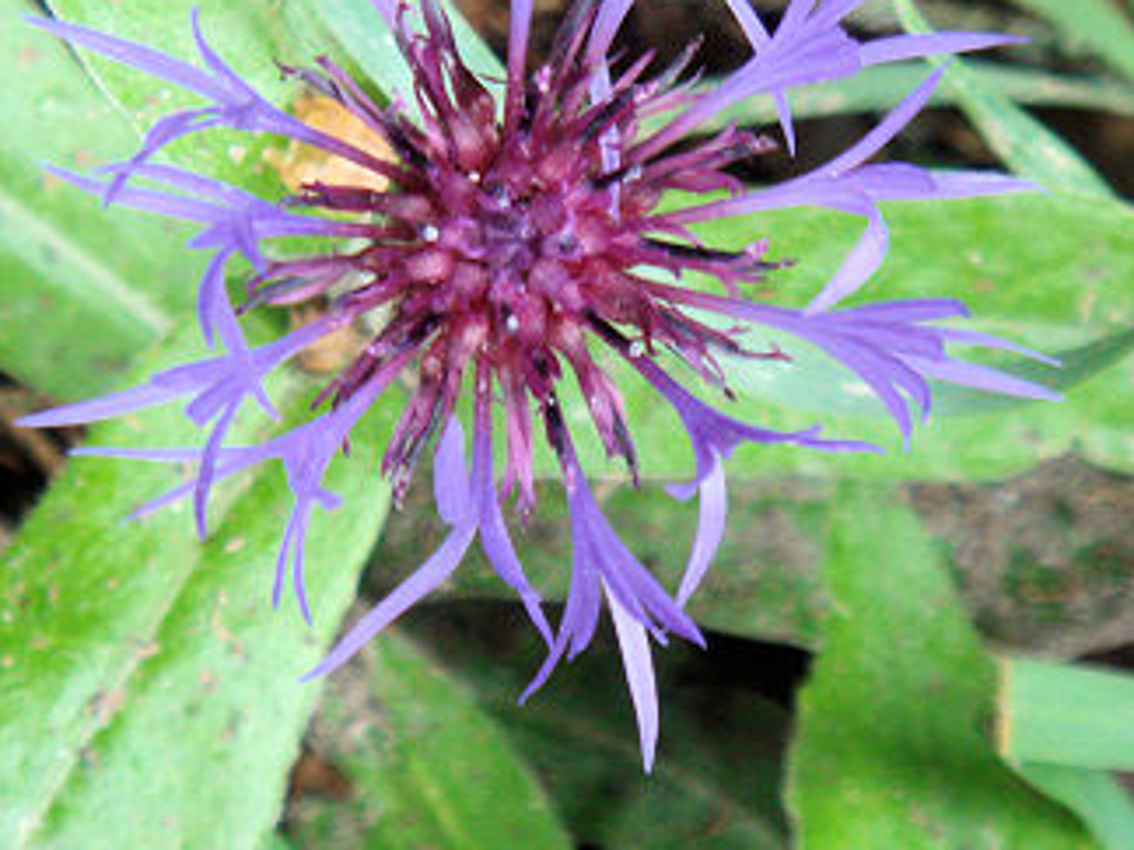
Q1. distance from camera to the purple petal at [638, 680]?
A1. Approx. 15.1 centimetres

